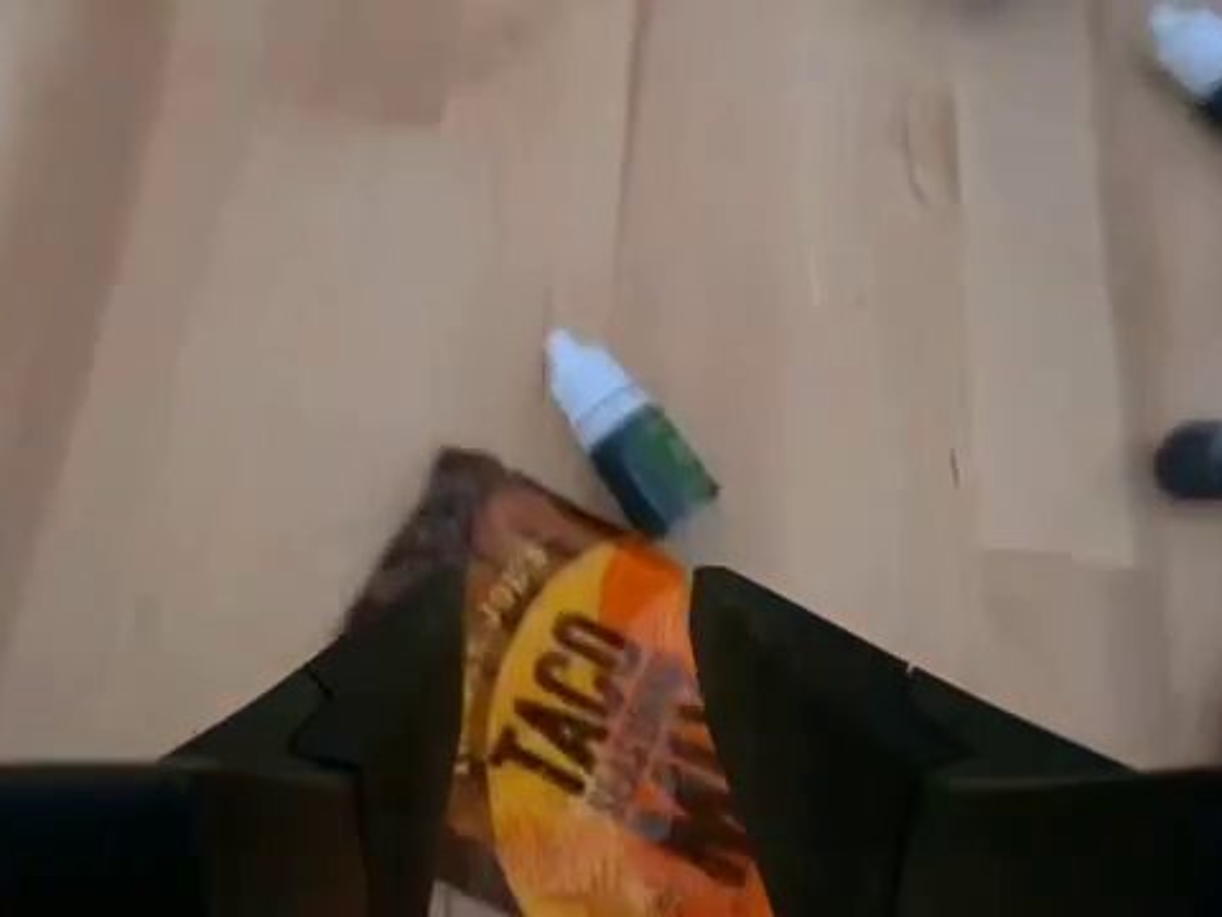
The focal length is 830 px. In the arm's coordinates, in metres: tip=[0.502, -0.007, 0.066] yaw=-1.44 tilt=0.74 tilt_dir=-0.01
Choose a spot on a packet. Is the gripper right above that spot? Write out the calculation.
Packet: pixel (576, 739)
Going straight down, the gripper lands at: (524, 671)
Error right in the picture ≈ 0.010 m
Error up in the picture ≈ -0.013 m
Picture right, in the arm's axes = (cos(yaw), sin(yaw)) = (cos(-1.44), sin(-1.44)) = (0.130, -0.991)
Picture up, in the arm's axes = (-sin(yaw), cos(yaw)) = (0.991, 0.130)
Move = error right × picture right + error up × picture up = 0.010 × (0.130, -0.991) + (-0.013) × (0.991, 0.130) = (-0.012, -0.012) m
Target = tip + move = (0.502, -0.007) + (-0.012, -0.012) = (0.490, -0.019) m
Length of the move = √((-0.012)² + (-0.012)²) = 0.017 m
Lined up (within 0.02 m)? 0.017 < 0.02, so yes
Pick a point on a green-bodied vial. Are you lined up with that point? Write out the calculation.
Green-bodied vial: pixel (627, 439)
Going straight down, the gripper lands at: (524, 671)
Error right in the picture ≈ 0.020 m
Error up in the picture ≈ 0.044 m
Picture right, in the arm's axes = (cos(yaw), sin(yaw)) = (cos(-1.44), sin(-1.44)) = (0.130, -0.991)
Picture up, in the arm's axes = (-sin(yaw), cos(yaw)) = (0.991, 0.130)
Move = error right × picture right + error up × picture up = 0.020 × (0.130, -0.991) + 0.044 × (0.991, 0.130) = (0.046, -0.014) m
Target = tip + move = (0.502, -0.007) + (0.046, -0.014) = (0.548, -0.021) m
Length of the move = √(0.046² + (-0.014)²) = 0.048 m
Lined up (within 0.02 m)? 0.048 ≥ 0.02, so no
